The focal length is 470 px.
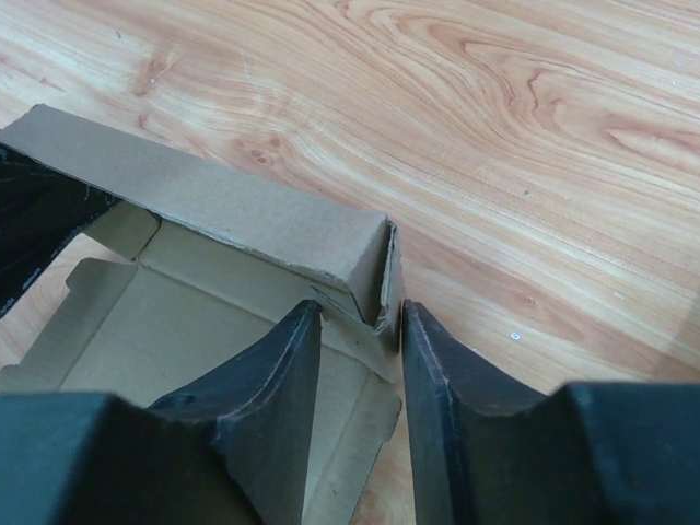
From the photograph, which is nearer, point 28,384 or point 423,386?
point 423,386

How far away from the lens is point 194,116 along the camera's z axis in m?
0.25

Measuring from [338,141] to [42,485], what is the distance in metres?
0.21

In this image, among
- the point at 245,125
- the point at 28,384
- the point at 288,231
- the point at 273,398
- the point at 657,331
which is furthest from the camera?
the point at 245,125

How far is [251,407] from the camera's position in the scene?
70 millimetres

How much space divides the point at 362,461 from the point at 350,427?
13 mm

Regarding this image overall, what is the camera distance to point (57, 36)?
0.29 m

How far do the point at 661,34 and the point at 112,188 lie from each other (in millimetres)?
253

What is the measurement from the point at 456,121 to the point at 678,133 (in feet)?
0.32

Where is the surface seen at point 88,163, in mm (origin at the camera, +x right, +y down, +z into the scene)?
(-76, -29, 137)

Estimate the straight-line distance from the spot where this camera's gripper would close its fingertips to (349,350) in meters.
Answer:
0.04

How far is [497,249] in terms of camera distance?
0.655ft

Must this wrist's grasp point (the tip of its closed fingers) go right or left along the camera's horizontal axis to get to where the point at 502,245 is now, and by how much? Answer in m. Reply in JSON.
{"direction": "right", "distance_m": 0.068}

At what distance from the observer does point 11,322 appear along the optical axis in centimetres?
22.4

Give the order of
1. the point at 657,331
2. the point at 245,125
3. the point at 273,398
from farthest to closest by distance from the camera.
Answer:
1. the point at 245,125
2. the point at 657,331
3. the point at 273,398

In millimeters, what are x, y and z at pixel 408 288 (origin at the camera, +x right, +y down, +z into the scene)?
(25, 11, 200)

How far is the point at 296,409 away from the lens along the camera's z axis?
0.316 ft

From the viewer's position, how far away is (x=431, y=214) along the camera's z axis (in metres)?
0.21

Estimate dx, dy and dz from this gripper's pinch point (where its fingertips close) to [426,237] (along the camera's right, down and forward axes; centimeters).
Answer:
(3.6, -2.8, 5.7)

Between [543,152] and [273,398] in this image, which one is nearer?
[273,398]

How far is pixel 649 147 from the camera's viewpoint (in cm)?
20.5

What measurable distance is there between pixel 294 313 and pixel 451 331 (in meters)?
0.08

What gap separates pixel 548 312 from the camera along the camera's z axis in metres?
0.19

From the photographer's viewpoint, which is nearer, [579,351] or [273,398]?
[273,398]

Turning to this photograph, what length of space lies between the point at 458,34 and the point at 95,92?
0.667ft

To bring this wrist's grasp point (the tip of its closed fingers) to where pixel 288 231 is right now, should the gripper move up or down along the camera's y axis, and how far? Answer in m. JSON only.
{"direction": "up", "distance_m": 0.025}

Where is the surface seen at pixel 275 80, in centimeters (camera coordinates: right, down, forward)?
(-4.0, -9.7, 24.9)
